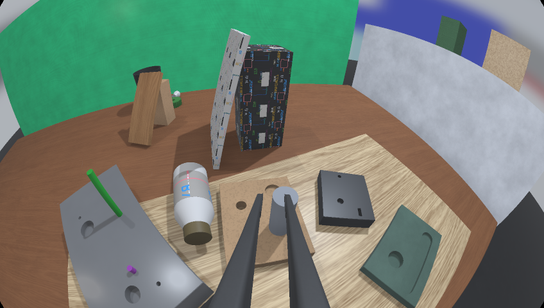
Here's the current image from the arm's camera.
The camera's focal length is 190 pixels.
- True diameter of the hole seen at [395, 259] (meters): 0.024
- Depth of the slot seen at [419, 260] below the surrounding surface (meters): 0.004
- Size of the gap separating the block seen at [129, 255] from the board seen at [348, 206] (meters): 0.146
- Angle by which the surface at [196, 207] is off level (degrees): 33
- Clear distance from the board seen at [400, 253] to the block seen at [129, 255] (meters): 0.159
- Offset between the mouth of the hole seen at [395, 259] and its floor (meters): 0.008
